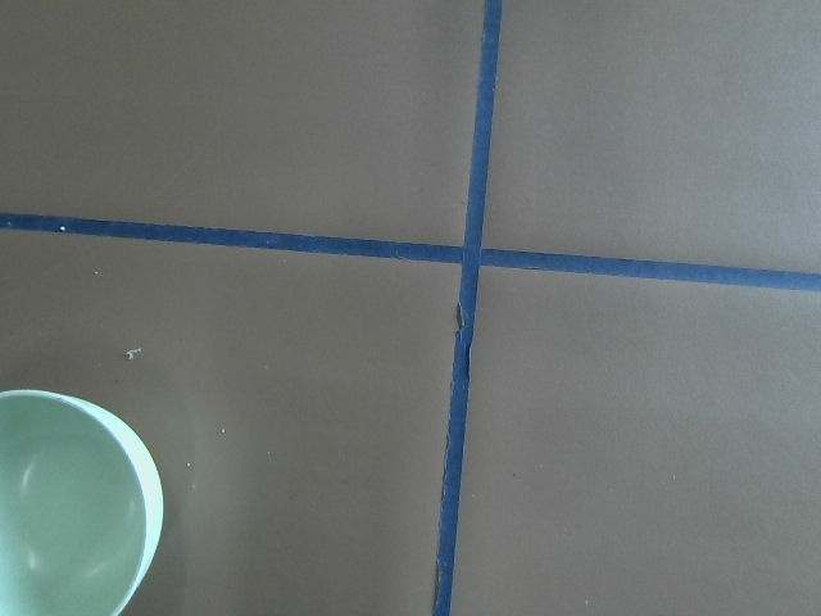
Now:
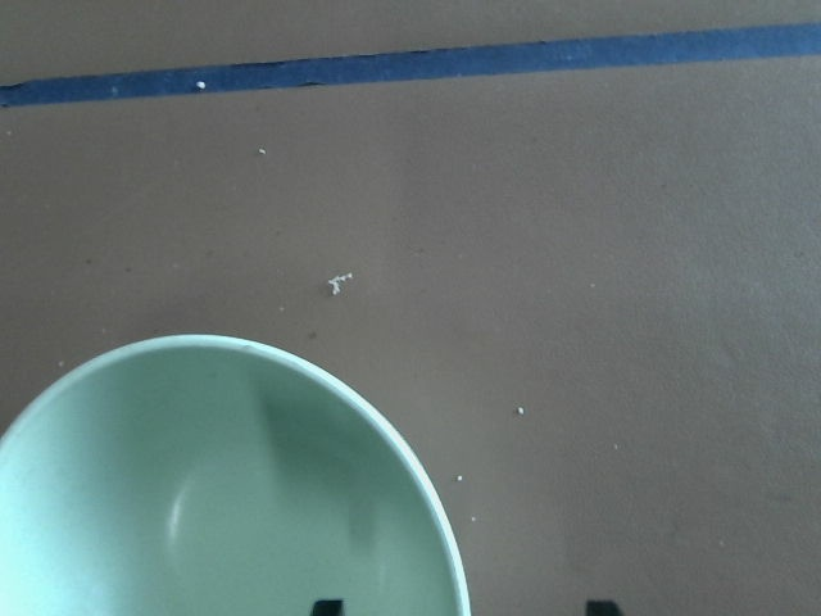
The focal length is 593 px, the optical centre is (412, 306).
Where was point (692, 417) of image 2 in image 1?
[307, 440]
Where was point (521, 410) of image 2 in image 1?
[223, 430]
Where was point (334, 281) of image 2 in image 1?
[130, 352]
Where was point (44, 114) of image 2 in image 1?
out of view
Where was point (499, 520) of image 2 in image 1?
[206, 487]
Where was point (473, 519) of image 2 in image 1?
[193, 486]
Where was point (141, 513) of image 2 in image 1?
[6, 474]
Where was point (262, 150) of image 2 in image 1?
[96, 272]
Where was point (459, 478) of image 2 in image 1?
[188, 464]
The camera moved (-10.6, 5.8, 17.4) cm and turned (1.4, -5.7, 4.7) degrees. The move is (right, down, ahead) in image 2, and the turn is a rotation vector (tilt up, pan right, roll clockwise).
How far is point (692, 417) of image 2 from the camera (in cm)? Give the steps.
Same point in image 1: (307, 440)
Lens distortion: small
With the camera's turn undone = (307, 440) rotated by (-1.4, 5.7, -4.7) degrees = (378, 459)
Disparity in x = 378 - 692 = -314 px
Pixels from centre = 378 - 412 = -34 px
Depth = (focal length · move right - pixels from centre · move ahead) / disparity = (593 · (-10.6) - (-34) · 17.4) / (-314) = (-6285.8 - (-591.6)) / (-314) = -5694.2 / (-314) = 18.1 cm
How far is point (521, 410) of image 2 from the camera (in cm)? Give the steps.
Same point in image 1: (223, 430)
Lens distortion: small
With the camera's turn undone = (223, 430) rotated by (-1.4, 5.7, -4.7) degrees = (296, 454)
Disparity in x = 296 - 521 = -225 px
Pixels from centre = 296 - 412 = -116 px
Depth = (focal length · move right - pixels from centre · move ahead) / disparity = (593 · (-10.6) - (-116) · 17.4) / (-225) = (-6285.8 - (-2018.4)) / (-225) = -4267.4 / (-225) = 19.0 cm
